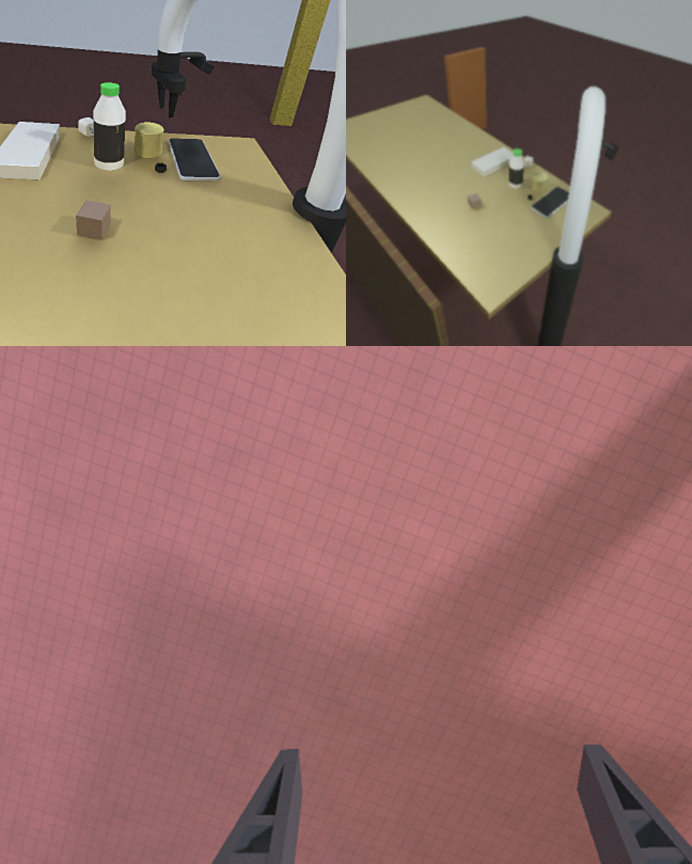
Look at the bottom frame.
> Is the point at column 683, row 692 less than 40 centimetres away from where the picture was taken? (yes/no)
No
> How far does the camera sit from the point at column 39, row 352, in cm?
91 centimetres
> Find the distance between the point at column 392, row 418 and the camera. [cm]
89 centimetres
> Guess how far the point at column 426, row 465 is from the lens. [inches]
36 inches
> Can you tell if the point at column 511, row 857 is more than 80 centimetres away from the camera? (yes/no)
Yes
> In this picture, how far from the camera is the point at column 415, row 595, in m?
0.98 metres
